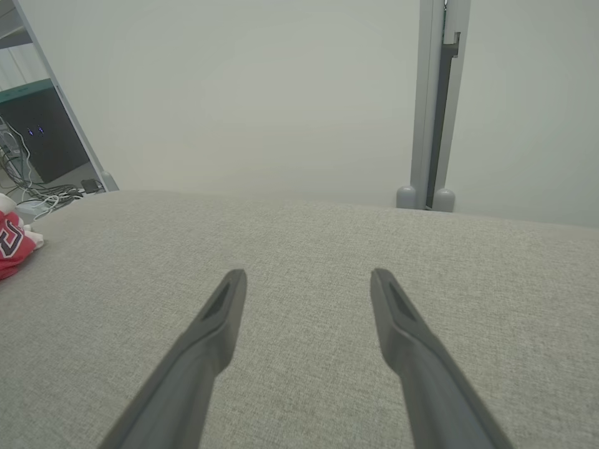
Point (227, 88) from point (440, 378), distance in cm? 74.3 centimetres
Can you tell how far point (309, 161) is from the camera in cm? 71.3 centimetres
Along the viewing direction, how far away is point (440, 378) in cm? 6.6 centimetres
